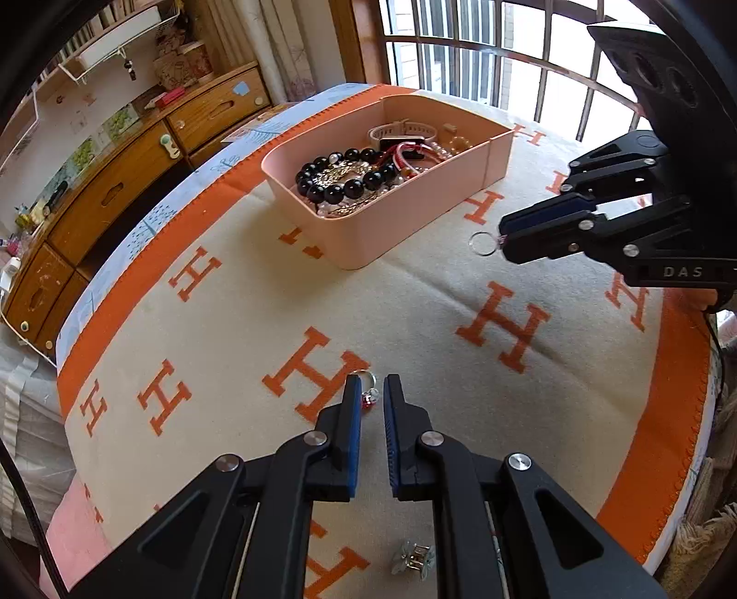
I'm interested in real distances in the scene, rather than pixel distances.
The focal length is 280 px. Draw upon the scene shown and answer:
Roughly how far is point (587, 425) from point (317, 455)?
0.147 meters

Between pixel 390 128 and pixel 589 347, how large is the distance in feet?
0.862

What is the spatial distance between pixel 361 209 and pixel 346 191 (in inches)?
2.17

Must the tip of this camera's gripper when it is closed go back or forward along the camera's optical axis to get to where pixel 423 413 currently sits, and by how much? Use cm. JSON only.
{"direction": "back", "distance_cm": 3.7}

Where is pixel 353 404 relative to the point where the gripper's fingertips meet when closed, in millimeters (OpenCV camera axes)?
(-4, -2, -33)

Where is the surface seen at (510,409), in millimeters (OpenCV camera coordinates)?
(75, 51, 129)

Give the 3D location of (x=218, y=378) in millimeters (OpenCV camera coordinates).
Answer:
(-95, 42, 161)

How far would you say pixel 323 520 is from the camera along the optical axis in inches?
4.54

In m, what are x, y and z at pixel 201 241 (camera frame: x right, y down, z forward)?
(-0.156, -0.067, 0.228)

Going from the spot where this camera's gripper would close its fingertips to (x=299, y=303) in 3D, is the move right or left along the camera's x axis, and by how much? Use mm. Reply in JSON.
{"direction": "left", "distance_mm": 43}

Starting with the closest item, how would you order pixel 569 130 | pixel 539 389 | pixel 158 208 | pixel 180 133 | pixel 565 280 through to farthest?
pixel 539 389, pixel 565 280, pixel 158 208, pixel 569 130, pixel 180 133

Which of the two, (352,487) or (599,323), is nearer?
(352,487)

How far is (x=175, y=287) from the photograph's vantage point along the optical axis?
206 mm

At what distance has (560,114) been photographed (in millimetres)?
461

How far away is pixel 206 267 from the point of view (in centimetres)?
20.9

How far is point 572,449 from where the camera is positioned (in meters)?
0.111

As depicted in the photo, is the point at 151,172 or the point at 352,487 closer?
the point at 352,487

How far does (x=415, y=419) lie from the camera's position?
0.090m

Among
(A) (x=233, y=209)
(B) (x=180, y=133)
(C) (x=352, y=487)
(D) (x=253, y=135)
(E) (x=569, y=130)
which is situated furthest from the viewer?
(B) (x=180, y=133)

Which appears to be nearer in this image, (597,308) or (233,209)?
(597,308)

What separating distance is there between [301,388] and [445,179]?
6.25 inches

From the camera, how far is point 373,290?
174mm

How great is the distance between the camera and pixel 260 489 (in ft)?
0.200

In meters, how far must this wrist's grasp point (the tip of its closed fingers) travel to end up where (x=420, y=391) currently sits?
0.031

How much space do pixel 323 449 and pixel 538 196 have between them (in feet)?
0.807

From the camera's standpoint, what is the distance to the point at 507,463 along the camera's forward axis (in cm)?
6.3

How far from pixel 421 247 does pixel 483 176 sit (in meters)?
0.087
